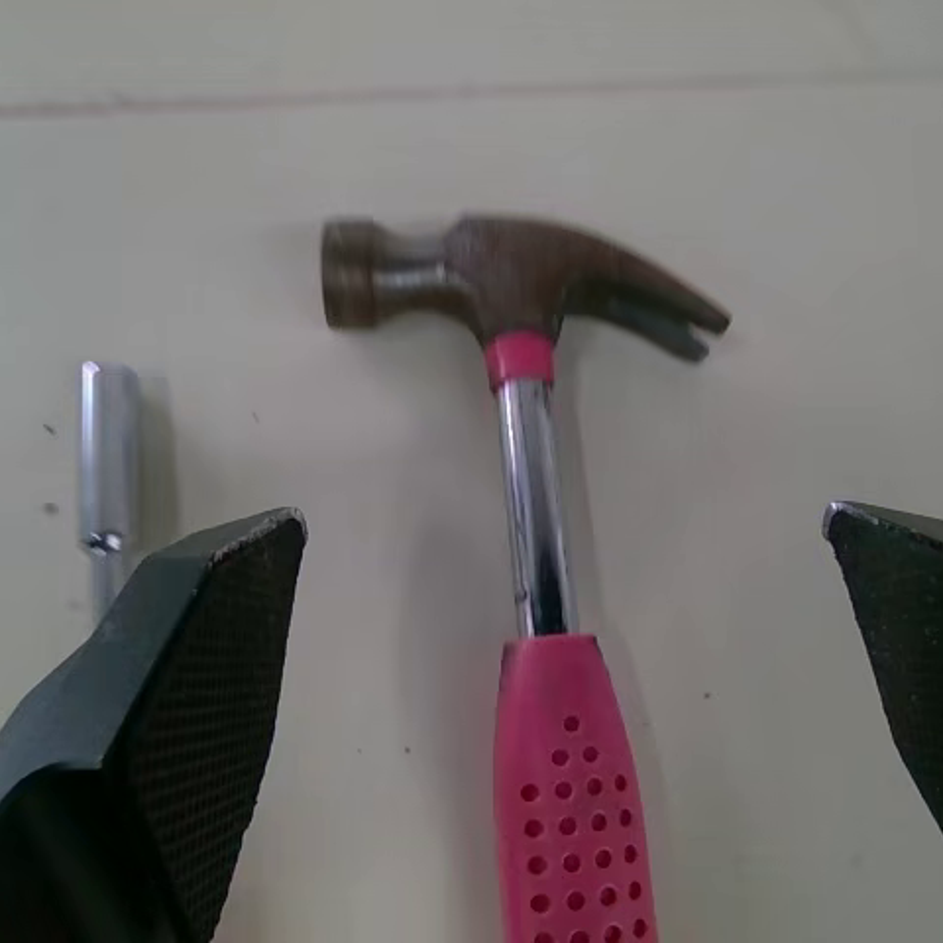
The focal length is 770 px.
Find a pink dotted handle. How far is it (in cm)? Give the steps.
Pixel: (574, 875)
Edges: (495, 798), (636, 786)
Size in pixels = sqrt((636 - 495)^2 + (798 - 786)^2) = 142 px
True size: about 2.4 cm
Depth = focal length * true size / size in pixels = 770 * 2.4 / 142 = 13.0 cm
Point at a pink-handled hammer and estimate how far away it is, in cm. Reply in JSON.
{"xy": [505, 276], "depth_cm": 15.8}
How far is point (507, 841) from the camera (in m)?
0.128
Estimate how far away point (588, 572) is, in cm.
15.5
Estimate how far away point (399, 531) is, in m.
0.154
